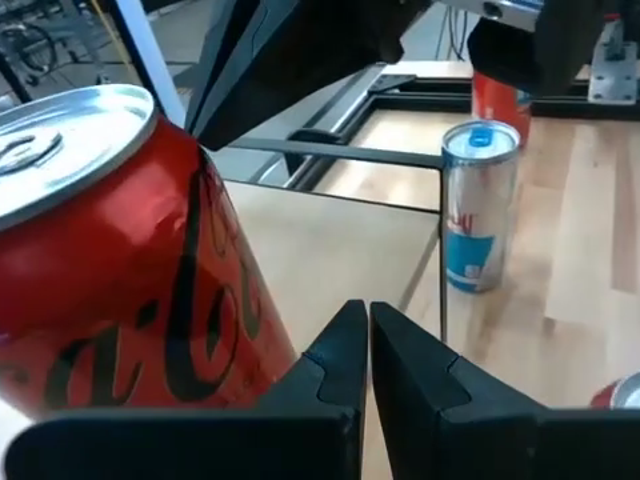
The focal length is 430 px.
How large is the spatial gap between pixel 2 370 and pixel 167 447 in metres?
0.083

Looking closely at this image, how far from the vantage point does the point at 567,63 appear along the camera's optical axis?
0.379 feet

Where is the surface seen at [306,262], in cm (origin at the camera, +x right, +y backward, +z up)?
(-0.7, -22.0, -1.1)

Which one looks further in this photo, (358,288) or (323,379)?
(358,288)

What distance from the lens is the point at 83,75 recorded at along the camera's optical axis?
3533 millimetres

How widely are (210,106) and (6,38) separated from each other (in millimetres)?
3812

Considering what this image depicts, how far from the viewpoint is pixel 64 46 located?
3.650 m

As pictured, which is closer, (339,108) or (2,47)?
(339,108)

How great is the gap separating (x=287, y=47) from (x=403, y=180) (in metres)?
0.377

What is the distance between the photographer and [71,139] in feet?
0.348

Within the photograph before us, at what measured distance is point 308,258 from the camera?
22.2 cm

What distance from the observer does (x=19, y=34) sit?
3.055 m

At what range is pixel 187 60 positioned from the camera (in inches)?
140.74

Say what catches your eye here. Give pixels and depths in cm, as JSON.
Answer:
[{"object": "light wooden board", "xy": [338, 254], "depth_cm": 22.0}, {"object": "red cola can", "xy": [72, 268], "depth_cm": 9.0}]

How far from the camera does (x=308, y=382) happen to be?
0.210ft

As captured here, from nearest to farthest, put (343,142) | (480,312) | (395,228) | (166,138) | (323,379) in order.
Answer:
(323,379) → (166,138) → (395,228) → (480,312) → (343,142)

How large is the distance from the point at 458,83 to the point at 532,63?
55.4 cm

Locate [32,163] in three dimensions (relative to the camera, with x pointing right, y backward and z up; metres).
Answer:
(-0.066, -0.099, 0.018)
